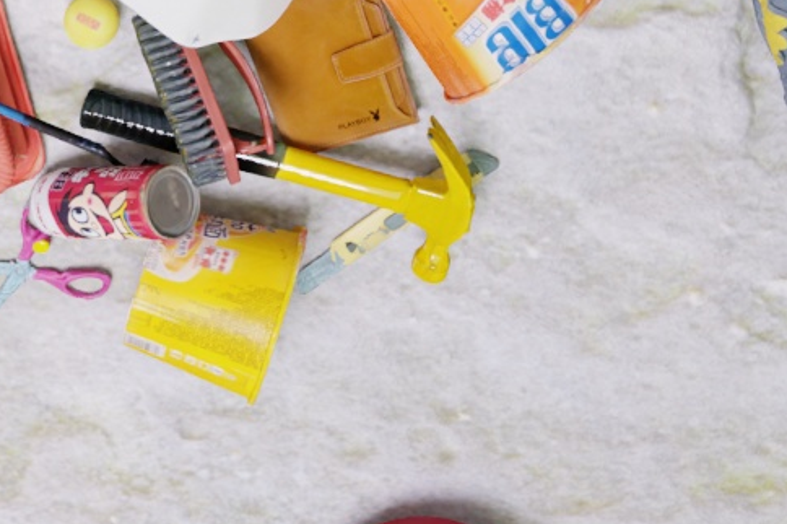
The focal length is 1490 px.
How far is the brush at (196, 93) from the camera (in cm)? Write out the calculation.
Opposite edges: (137, 14), (201, 185)
Physical size across the view ≈ 12.9 cm
Size in the image = √((201 − 137)² + (185 − 14)²) = 183 px
Distance = focal length × physical size / size in the image = 1490 × 12.9 / 183 = 105.0 cm
